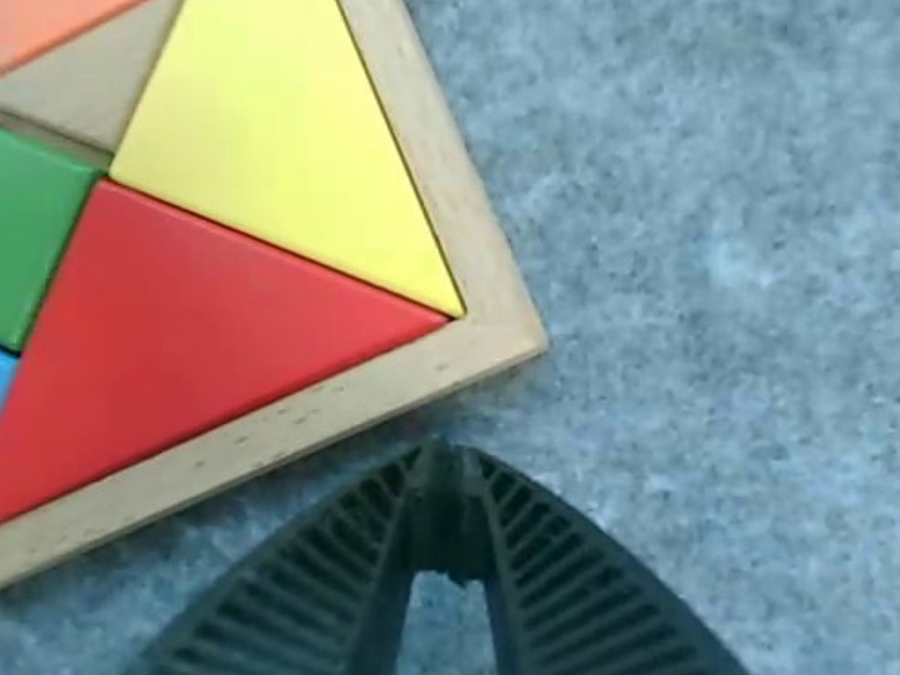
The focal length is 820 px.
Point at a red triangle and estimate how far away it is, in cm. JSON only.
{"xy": [180, 324], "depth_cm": 13.8}
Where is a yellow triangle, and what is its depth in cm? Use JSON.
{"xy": [257, 133], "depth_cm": 14.0}
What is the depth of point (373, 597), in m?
0.092
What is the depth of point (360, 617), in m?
0.089
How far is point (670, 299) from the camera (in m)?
0.135
